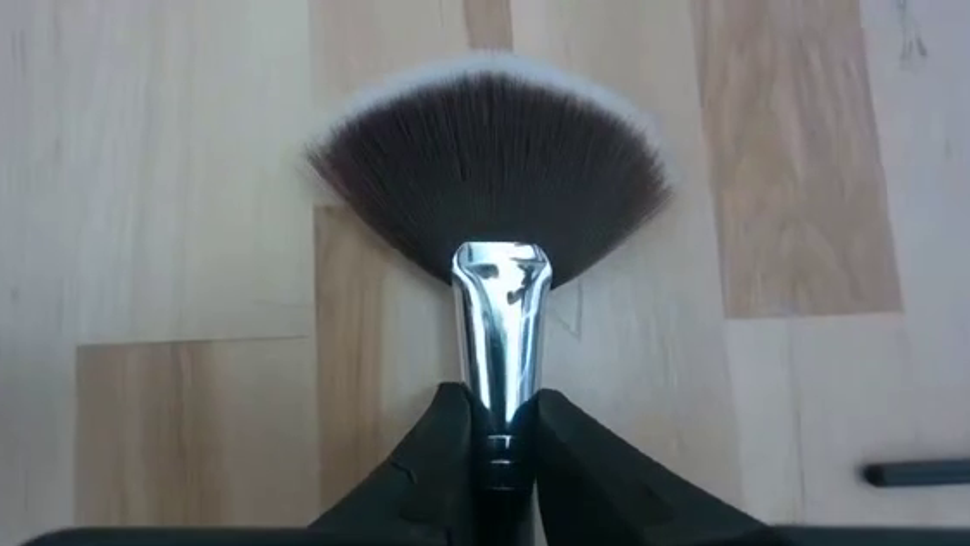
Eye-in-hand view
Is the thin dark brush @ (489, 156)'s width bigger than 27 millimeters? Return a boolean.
true

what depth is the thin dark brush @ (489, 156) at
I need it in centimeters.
~9.3 centimeters

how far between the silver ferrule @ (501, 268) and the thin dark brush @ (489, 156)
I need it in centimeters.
~1.9 centimeters

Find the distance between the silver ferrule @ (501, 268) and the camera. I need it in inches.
~3.5 inches

